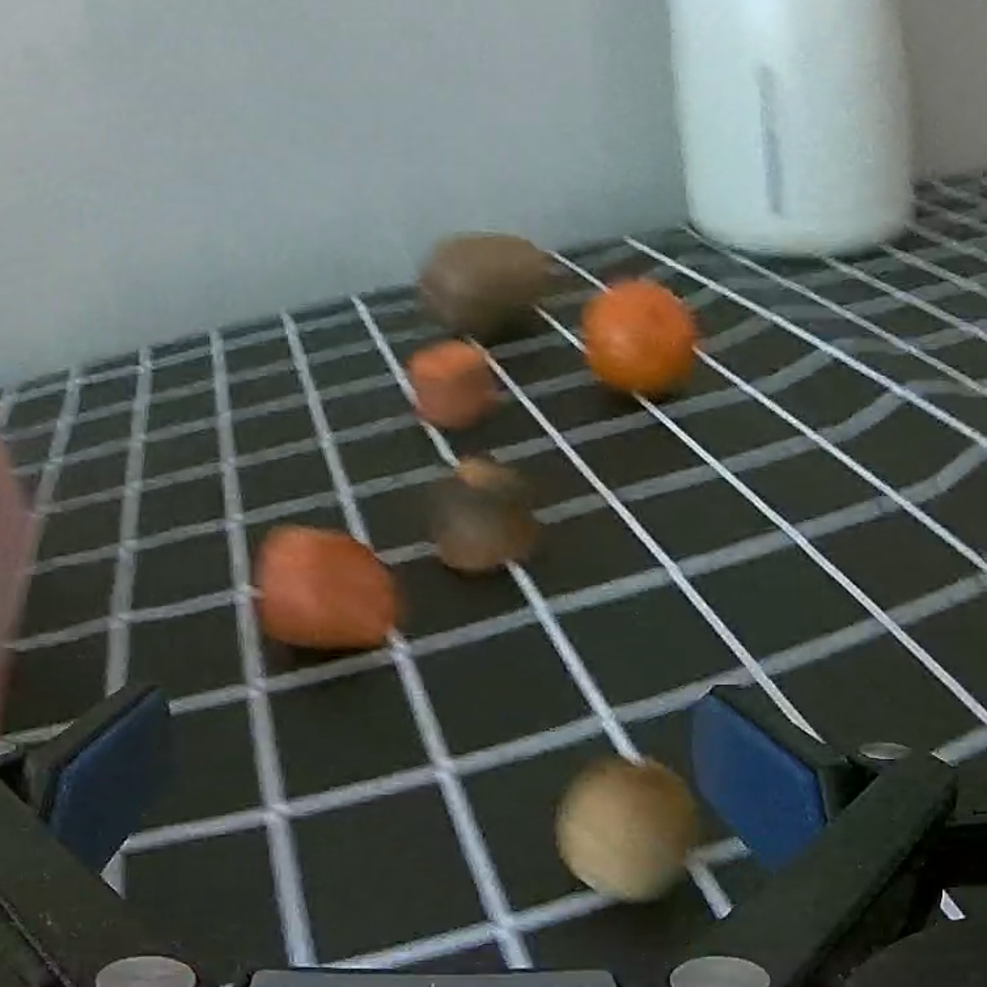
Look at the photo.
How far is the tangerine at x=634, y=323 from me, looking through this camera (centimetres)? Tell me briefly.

The camera is separated from the tangerine at x=634, y=323 by 34.7 centimetres.

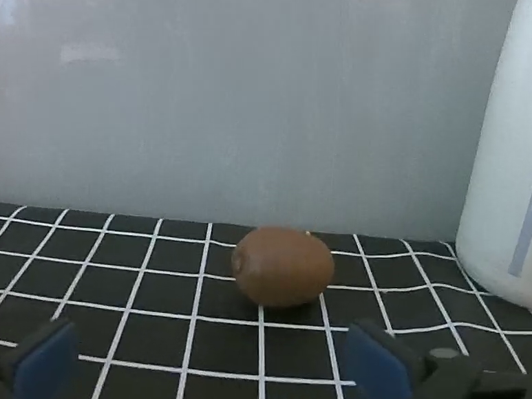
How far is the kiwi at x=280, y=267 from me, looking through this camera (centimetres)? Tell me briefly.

The camera is separated from the kiwi at x=280, y=267 by 28.5 centimetres.

